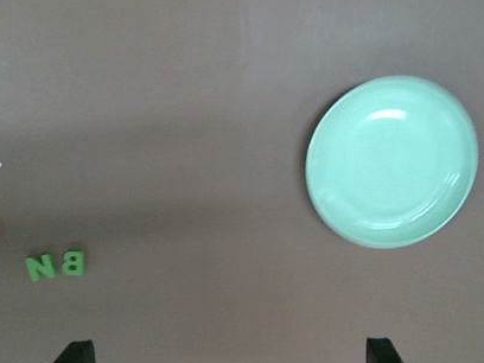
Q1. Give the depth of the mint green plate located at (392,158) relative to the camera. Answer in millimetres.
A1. About 547 mm from the camera.

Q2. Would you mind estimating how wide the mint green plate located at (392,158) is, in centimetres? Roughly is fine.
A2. I'd put it at 20 cm.

